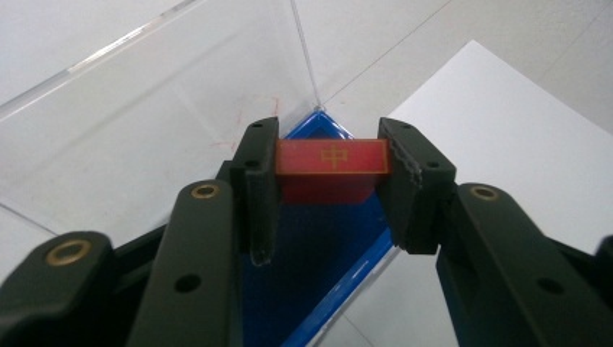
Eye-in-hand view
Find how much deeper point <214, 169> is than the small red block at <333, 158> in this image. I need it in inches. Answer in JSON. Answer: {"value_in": 3.4}
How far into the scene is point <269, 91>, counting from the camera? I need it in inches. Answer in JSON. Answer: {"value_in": 8.3}
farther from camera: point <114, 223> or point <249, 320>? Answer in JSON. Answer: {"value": "point <114, 223>"}
